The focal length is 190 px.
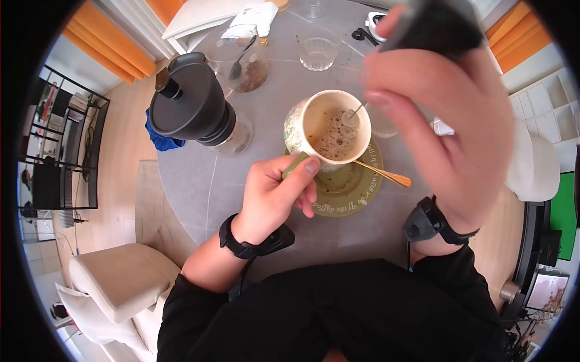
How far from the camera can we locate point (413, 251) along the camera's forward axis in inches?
10.09

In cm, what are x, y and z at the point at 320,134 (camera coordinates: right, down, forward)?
(2.0, -6.6, 23.2)

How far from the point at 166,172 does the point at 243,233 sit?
0.887ft

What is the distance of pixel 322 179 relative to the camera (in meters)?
0.31

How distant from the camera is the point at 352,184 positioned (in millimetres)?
307

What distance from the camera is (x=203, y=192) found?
31.9 cm

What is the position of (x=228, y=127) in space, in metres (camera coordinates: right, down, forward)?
(-0.105, -0.081, 0.235)

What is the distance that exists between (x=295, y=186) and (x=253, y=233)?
0.256 feet

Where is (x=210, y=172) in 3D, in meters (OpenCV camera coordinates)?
(-0.177, -0.025, 0.320)

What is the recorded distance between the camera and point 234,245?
21.0cm

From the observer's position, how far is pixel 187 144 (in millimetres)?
322

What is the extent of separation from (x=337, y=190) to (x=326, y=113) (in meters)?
0.13

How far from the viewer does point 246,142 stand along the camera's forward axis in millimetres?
322

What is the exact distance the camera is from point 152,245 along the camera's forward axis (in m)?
0.94

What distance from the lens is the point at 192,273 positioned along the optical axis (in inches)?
9.29
